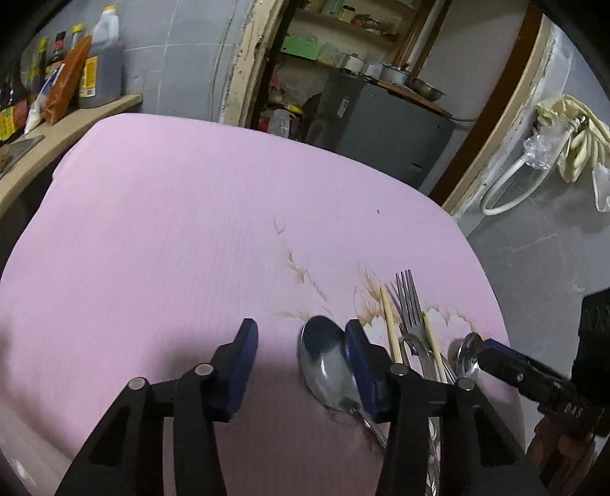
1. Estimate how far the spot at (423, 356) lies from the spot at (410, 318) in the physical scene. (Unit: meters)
~0.032 meters
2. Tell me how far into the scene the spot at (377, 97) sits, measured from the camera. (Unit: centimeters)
~66.7 centimeters
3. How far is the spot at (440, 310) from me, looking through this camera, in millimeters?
~180 millimeters
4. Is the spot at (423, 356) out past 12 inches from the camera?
No
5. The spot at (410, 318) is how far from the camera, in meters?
~0.163 meters
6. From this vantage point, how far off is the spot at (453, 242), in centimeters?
~25.2 centimeters
